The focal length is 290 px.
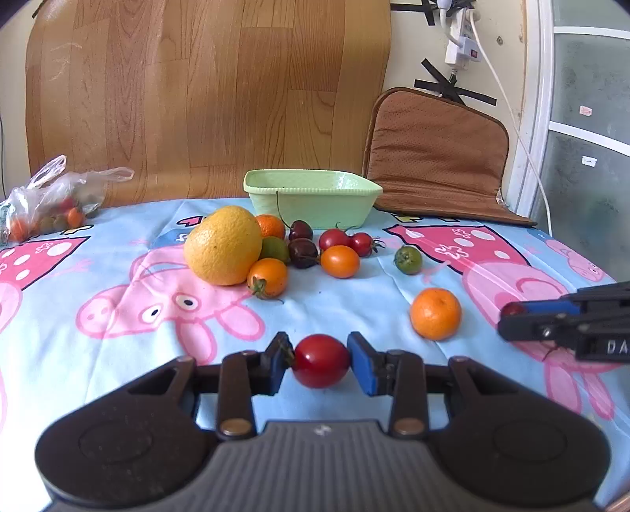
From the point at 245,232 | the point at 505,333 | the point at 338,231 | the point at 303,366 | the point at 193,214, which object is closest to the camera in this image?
the point at 303,366

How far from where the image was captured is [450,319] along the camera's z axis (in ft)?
0.601

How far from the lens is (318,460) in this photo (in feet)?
0.157

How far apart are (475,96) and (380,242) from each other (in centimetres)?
49.4

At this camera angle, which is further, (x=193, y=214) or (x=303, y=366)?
(x=193, y=214)

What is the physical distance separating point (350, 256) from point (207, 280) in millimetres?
120

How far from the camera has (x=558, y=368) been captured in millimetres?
169

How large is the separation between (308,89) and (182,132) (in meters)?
0.240

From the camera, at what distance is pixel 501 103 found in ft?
1.748

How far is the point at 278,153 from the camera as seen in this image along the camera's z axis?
51.3 centimetres

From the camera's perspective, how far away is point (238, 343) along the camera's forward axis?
178 mm

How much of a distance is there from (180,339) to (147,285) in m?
0.085

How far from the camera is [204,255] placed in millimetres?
204

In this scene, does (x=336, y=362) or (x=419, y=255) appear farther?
(x=419, y=255)

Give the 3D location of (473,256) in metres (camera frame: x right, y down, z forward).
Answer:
(0.183, -0.017, 0.324)

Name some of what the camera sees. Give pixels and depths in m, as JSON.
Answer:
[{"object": "red tomato", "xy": [321, 360], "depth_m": 0.130}, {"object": "lone tangerine", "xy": [435, 314], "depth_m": 0.184}, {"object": "wooden panel", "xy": [205, 98], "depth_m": 0.419}, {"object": "green basket", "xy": [310, 196], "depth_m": 0.325}, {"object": "green tomato", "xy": [407, 259], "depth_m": 0.263}, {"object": "brown cushion", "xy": [437, 157], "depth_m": 0.555}]

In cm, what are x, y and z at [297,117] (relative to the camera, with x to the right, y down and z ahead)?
(-4.6, -27.8, 48.1)

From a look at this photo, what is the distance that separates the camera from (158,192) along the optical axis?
18.46 inches
